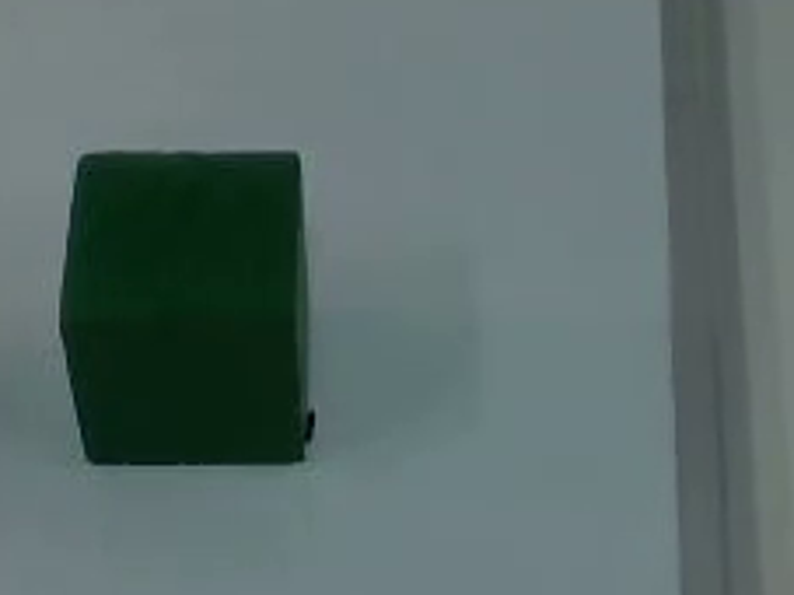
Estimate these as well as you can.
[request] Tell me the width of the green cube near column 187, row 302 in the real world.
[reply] About 0.049 metres.
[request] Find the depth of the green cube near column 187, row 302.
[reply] About 0.430 metres.
